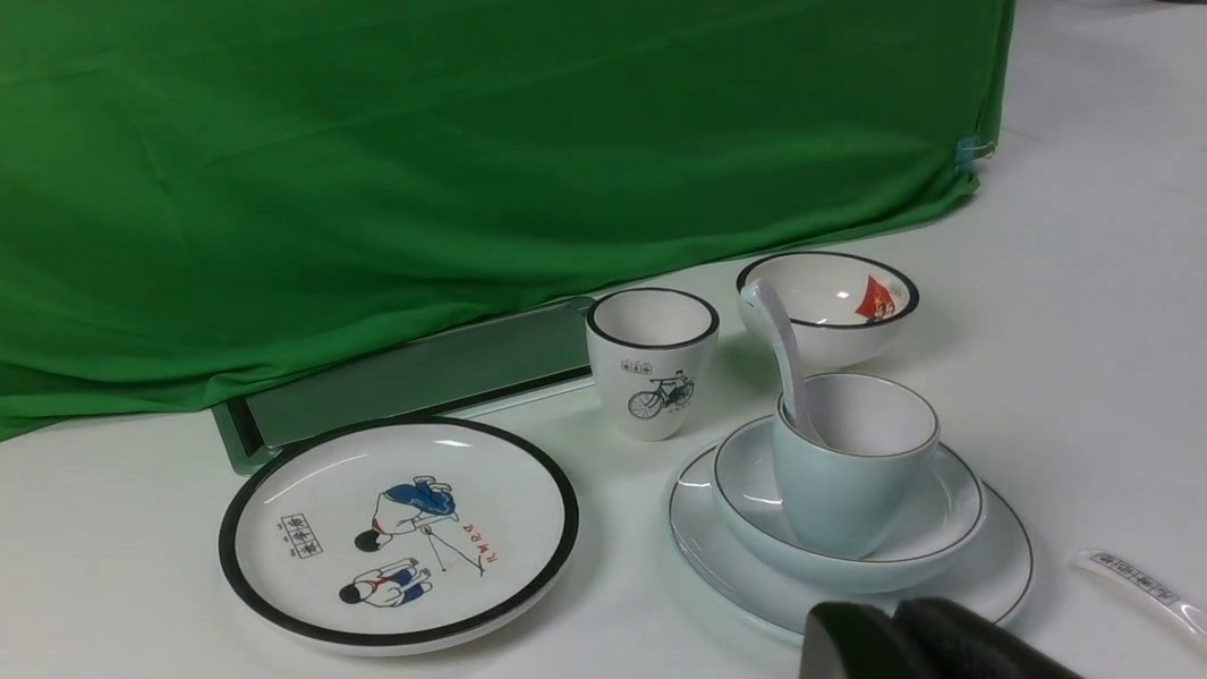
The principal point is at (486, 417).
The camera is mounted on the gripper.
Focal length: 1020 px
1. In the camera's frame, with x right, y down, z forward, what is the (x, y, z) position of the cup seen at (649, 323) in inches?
(3.9, -2.3, 24.5)
